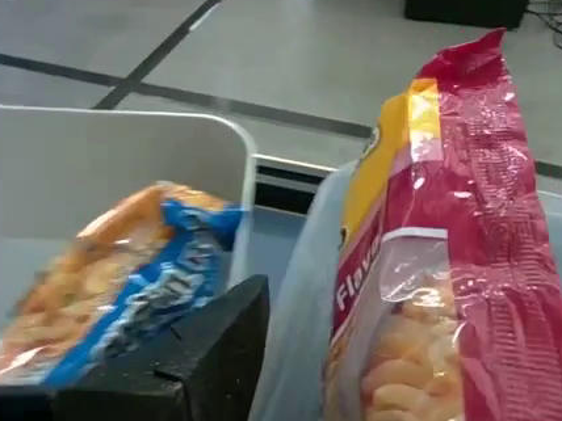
Question: If the red-and-yellow packet seen at (445, 253) were moved to exactly where the yellow-and-blue packet seen at (116, 293) is, would it look bigger in the photo?
Answer: No.

Question: If this shot were displayed mirrored, like a selfie preview, is the yellow-and-blue packet seen at (116, 293) on the right or left of the red-and-yellow packet seen at (445, 253)?
Answer: Right.

Question: Turn the picture upside down. Is the red-and-yellow packet seen at (445, 253) now to the left or right of the yellow-and-blue packet seen at (116, 293)?
Answer: Left.

